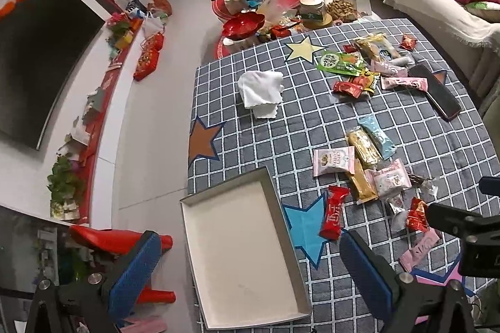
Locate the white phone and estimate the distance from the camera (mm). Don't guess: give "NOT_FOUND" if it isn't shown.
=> NOT_FOUND
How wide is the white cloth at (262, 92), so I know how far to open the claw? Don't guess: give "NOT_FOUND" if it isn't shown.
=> 92 millimetres.
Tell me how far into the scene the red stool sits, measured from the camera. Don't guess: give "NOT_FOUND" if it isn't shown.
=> 795 millimetres.
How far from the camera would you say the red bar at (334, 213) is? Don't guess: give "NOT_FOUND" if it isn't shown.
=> 333 millimetres.
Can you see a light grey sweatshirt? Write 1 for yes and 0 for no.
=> 0
